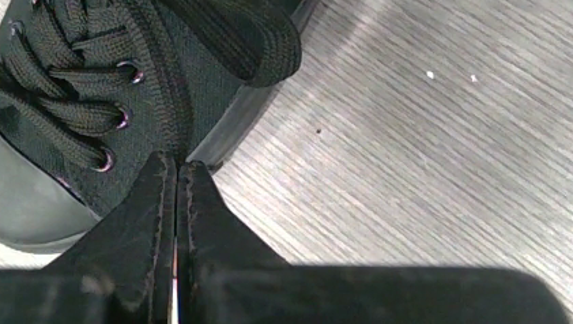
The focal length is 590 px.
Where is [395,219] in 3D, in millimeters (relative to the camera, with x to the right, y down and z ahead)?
(34, 18, 200)

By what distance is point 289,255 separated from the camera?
21.7 centimetres

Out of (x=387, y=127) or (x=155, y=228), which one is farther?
(x=387, y=127)

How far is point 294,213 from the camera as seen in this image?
0.691 ft

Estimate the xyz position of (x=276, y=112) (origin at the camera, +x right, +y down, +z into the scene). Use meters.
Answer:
(-0.004, -0.017, 0.200)

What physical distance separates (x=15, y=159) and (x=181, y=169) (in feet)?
0.300

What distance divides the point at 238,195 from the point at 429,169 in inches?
2.61

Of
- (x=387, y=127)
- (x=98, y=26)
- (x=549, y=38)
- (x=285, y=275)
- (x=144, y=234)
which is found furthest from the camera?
(x=387, y=127)

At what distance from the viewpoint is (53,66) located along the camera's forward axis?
0.165 metres

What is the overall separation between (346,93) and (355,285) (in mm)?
158

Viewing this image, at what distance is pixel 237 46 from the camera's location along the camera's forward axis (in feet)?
0.461

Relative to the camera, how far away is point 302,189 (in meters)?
0.207

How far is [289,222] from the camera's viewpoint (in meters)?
0.213

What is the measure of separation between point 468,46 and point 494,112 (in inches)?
0.80

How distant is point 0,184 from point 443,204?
0.483 ft

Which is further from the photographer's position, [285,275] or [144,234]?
[144,234]

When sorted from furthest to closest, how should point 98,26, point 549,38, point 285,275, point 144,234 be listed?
point 549,38, point 98,26, point 144,234, point 285,275

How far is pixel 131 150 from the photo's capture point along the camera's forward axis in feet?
0.595

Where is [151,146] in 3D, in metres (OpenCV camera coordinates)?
(-0.042, -0.005, 0.181)

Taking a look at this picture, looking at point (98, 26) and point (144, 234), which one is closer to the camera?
point (144, 234)

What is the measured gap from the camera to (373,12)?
180 mm

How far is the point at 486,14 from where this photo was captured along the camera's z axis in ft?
0.561

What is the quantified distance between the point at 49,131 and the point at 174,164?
0.064 meters
